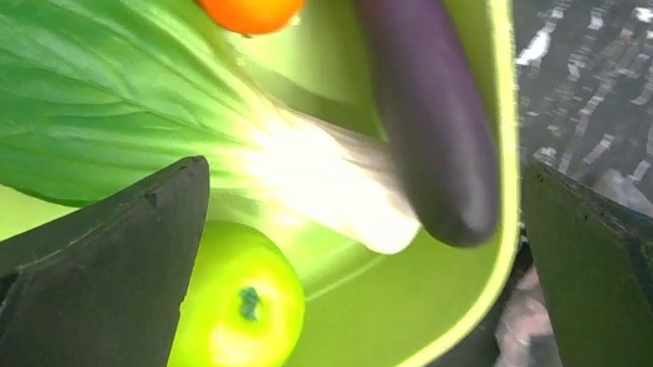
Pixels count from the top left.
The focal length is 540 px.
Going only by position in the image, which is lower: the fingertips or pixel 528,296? In the image, pixel 528,296 appears lower than the fingertips.
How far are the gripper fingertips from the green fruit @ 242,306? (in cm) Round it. The fingertips are 11cm from the green fruit @ 242,306.
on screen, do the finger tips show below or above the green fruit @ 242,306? In the image, the finger tips are above the green fruit @ 242,306.
